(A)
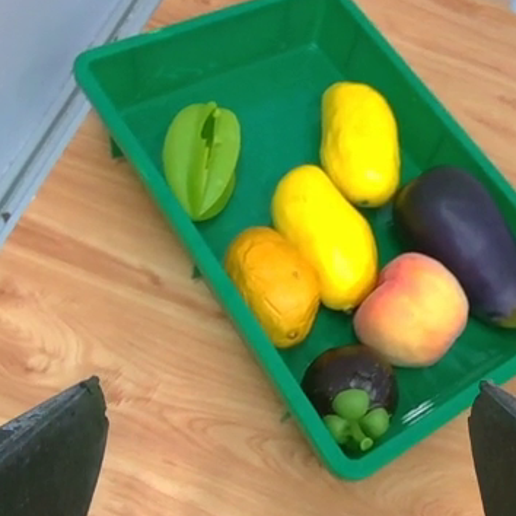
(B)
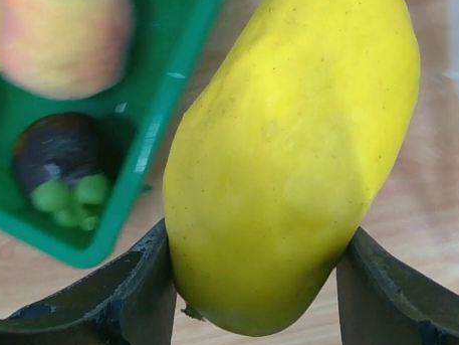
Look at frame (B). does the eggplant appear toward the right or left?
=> left
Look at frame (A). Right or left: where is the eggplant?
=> right
